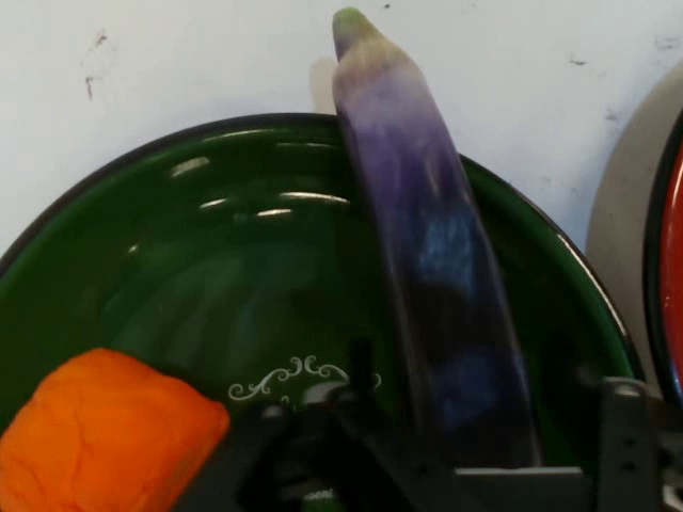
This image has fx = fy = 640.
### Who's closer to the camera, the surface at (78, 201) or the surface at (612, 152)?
the surface at (78, 201)

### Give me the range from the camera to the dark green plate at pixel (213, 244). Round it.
0.24 m

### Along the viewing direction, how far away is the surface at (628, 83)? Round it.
0.25 m

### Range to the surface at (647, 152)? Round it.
0.24 m

